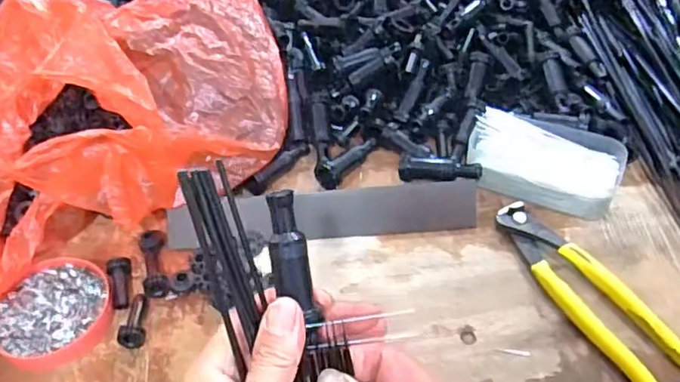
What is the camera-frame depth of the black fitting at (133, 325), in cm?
41.1
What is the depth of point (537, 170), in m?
0.47
